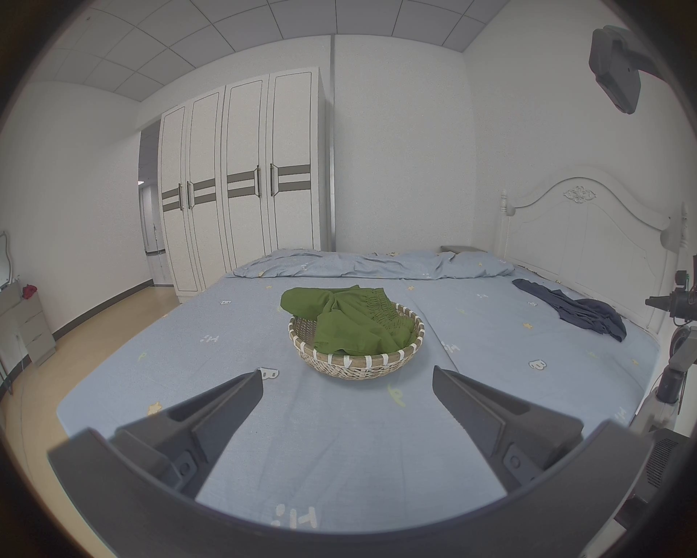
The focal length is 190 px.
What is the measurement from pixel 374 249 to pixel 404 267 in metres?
1.033

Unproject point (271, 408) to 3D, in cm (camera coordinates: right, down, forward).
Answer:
(-12.4, 21.0, 25.6)

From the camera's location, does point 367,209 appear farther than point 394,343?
Yes

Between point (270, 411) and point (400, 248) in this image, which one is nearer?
point (270, 411)

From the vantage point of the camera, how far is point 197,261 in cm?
143.5

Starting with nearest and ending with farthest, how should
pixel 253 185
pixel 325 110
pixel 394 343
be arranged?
pixel 394 343 < pixel 253 185 < pixel 325 110

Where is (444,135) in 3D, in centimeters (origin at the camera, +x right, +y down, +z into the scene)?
(100.1, -148.6, 151.7)

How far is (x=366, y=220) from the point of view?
182.8 cm

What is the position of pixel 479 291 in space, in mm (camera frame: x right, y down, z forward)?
(570, 54, 713)

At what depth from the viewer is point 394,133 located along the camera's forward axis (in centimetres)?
154.0

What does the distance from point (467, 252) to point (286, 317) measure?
1192 millimetres

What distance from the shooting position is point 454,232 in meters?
1.847

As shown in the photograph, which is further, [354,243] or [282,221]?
[354,243]

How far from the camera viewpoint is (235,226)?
4.411ft

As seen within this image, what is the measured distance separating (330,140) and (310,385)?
197.2cm

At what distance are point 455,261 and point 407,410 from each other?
94.0 cm

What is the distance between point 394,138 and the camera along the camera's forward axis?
1.558 metres

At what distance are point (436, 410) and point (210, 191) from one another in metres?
1.861

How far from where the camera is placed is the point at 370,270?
0.920 meters

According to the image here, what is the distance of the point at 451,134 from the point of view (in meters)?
1.509

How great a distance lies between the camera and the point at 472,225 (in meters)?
1.823

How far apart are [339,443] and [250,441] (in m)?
0.127

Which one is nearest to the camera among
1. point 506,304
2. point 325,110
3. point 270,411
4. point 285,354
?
point 270,411
